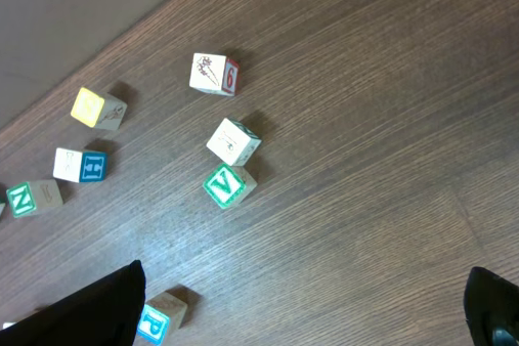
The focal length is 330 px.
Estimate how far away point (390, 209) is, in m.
0.283
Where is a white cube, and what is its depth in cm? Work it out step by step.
Position in the image: (233, 142)
Opposite edges: (216, 130), (250, 156)
Span in the image = sqrt((250 - 216)^2 + (156 - 130)^2) = 43 px
Physical span ≈ 3.6 cm
Depth = focal length * physical span / span in the image = 330 * 3.6 / 43 = 27.6 cm
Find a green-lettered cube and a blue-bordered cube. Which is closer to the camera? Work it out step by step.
Green-lettered cube: pixel (229, 183), depth ≈ 27.9 cm
Blue-bordered cube: pixel (79, 166), depth ≈ 30.9 cm
Comparison: 27.9 < 30.9
Closer to the camera: green-lettered cube
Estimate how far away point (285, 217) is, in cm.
30.1
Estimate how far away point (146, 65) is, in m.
0.329
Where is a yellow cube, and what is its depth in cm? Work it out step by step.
Position in the image: (99, 110)
Opposite edges: (92, 127), (104, 95)
Span in the image = sqrt((104 - 92)^2 + (127 - 95)^2) = 34 px
Physical span ≈ 3.3 cm
Depth = focal length * physical span / span in the image = 330 * 3.3 / 34 = 32.0 cm
